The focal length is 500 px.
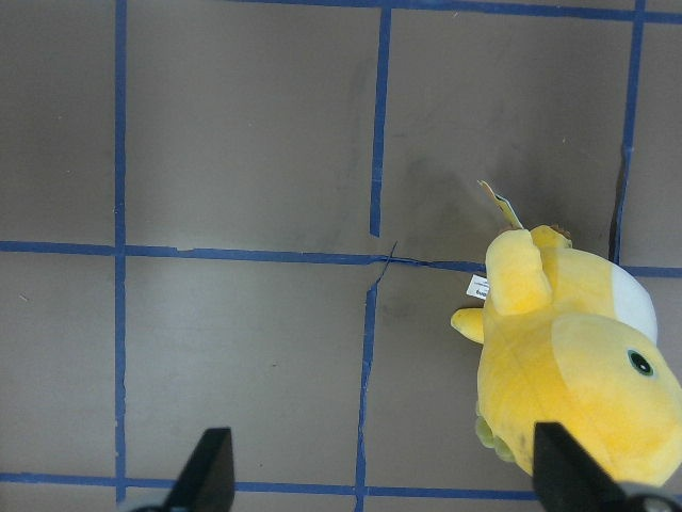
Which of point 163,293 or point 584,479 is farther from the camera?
point 163,293

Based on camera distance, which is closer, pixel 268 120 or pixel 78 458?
pixel 268 120

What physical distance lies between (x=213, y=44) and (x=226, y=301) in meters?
0.24

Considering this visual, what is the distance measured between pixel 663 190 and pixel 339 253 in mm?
310

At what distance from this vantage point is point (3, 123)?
1.488 feet

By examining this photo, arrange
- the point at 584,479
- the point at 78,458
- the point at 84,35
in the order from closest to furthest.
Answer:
the point at 584,479 → the point at 84,35 → the point at 78,458

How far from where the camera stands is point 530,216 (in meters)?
0.47

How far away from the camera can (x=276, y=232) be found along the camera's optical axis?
46.4 centimetres

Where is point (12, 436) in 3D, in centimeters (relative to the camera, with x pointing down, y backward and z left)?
(17.7, -48.5, 32.6)

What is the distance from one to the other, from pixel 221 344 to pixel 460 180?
0.901 feet

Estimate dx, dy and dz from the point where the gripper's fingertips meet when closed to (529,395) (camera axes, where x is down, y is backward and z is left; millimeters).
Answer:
(21, -124, -95)

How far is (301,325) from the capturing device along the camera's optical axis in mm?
474

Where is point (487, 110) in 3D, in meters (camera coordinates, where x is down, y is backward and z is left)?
(-0.135, -0.454, -0.133)

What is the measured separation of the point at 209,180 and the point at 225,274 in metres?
0.09

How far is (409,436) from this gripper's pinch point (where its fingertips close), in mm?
350

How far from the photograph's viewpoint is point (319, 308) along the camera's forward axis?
18.59 inches

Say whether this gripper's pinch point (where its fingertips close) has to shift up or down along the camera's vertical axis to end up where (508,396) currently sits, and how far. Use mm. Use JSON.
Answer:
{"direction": "down", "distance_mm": 24}

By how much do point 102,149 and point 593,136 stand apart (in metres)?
0.45

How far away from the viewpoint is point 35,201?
1.513 feet

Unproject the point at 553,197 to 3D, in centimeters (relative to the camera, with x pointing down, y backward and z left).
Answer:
(-5.6, -46.3, -19.8)

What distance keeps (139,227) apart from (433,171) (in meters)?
0.28

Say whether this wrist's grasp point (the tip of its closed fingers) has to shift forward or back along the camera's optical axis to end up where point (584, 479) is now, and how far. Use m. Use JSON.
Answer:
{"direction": "back", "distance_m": 0.047}

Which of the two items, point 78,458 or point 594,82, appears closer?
point 594,82

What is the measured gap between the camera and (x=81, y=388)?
0.48 metres

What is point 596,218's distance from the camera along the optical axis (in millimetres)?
465

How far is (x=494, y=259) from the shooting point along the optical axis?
34.9 cm

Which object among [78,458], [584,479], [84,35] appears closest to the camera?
[584,479]
